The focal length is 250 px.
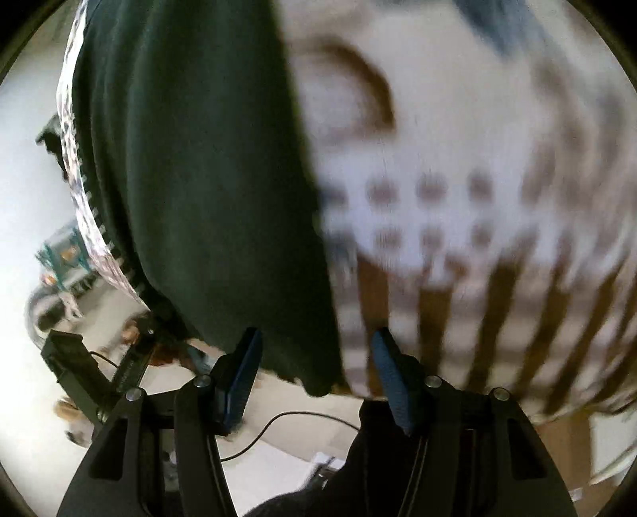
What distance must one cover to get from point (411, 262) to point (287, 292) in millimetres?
64

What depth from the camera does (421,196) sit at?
0.08 m

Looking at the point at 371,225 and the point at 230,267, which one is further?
the point at 230,267

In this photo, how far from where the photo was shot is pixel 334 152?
0.09 metres

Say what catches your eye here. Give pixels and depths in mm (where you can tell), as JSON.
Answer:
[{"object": "dark green cloth", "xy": [199, 178], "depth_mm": 115}, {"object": "cable", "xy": [274, 418]}]

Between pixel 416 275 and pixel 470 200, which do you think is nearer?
pixel 470 200

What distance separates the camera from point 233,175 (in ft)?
0.34

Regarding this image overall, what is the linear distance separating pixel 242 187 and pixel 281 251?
35 millimetres

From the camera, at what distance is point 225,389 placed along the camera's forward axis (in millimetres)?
82

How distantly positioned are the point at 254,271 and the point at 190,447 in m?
0.09

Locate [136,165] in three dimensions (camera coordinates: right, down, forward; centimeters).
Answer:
(-12.7, -7.5, 13.0)

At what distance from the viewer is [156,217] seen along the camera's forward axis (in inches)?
5.87

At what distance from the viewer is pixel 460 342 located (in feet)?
0.33

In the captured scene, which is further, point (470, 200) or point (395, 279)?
point (395, 279)

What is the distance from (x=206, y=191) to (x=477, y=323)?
0.15 meters

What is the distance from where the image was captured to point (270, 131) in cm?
8.8

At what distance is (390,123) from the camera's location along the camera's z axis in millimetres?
70

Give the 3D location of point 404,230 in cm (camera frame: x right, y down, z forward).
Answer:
(3.5, -1.5, 8.8)
